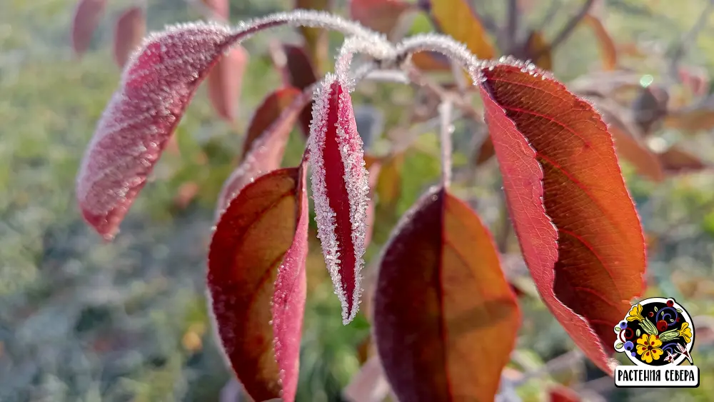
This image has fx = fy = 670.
How far does the camera sit from the frosted twig seen at (308, 22)?
[A] 11.5 cm
[B] 21.9 cm
A
What is the distance between the camera and the out-of-focus red leaf seen at (566, 203)?
[A] 21.6 cm
[B] 10.3 cm
B
Could you figure out which of the plant stem seen at (446, 140) and point (607, 230) is farther away?
[A] point (607, 230)
[B] the plant stem seen at (446, 140)
B
